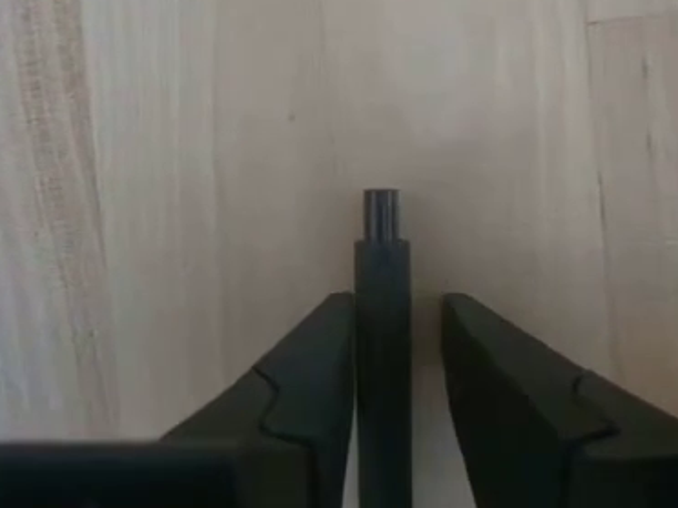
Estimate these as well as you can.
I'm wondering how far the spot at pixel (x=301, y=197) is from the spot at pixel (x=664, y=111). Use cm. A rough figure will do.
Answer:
Approximately 6 cm.
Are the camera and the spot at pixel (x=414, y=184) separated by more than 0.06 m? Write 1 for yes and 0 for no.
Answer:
1
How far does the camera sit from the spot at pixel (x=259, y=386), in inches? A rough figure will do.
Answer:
Approximately 3 in.
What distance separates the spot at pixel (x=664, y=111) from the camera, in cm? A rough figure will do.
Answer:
Approximately 8 cm.
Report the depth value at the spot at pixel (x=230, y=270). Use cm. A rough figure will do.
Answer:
Approximately 10 cm.
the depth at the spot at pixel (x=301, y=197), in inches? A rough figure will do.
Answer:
Approximately 4 in.
